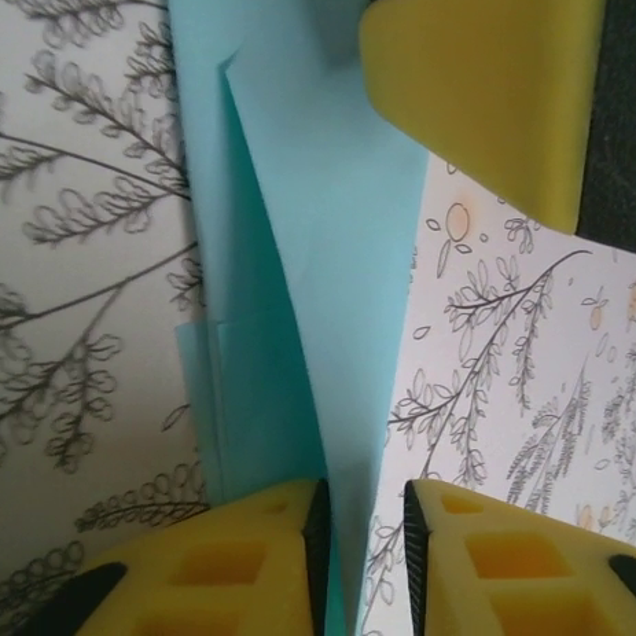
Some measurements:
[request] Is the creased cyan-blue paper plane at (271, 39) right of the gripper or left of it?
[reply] left
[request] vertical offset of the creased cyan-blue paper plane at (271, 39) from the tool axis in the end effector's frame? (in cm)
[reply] 7.3 cm up
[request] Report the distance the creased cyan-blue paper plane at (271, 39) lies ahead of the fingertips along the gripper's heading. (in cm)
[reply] 2.6 cm
